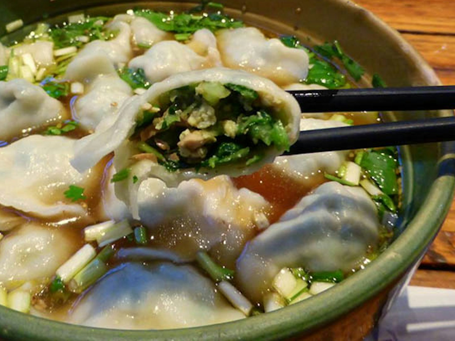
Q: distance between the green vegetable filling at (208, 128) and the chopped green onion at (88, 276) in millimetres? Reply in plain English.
The distance from the green vegetable filling at (208, 128) to the chopped green onion at (88, 276) is 59 millimeters.

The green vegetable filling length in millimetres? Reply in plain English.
A ruler laid along the green vegetable filling would read about 36 millimeters.

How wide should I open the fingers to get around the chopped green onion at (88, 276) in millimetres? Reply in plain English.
Edge to edge, the chopped green onion at (88, 276) spans 5 millimeters.

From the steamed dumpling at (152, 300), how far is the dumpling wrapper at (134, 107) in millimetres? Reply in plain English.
The 3D distance between the steamed dumpling at (152, 300) and the dumpling wrapper at (134, 107) comes to 54 millimeters.

